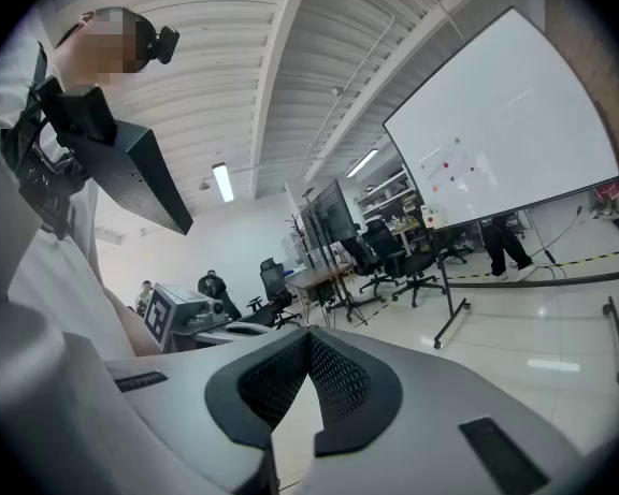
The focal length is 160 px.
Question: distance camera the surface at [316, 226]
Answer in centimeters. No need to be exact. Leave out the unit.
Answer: 262

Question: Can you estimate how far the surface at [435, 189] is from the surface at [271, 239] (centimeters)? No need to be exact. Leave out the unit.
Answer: 359

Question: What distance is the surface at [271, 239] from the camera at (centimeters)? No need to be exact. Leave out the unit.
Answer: 402

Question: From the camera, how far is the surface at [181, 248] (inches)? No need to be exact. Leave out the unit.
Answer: 129

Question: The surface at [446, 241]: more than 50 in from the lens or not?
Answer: Yes.

